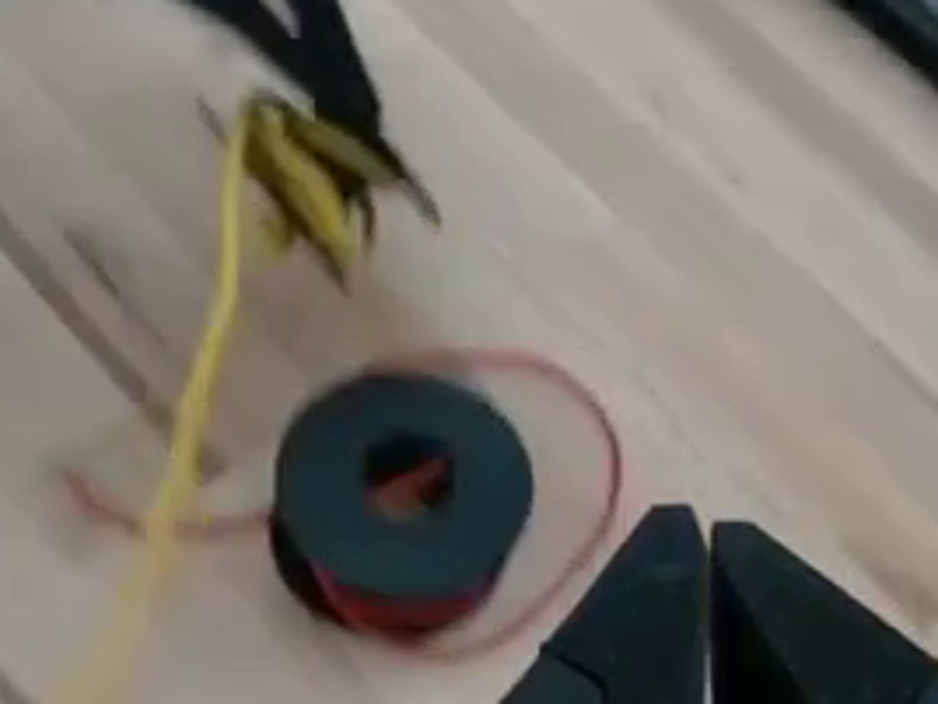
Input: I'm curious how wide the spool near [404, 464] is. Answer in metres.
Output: 0.064 metres
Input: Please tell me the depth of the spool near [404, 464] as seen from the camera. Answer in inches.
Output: 12.1 inches
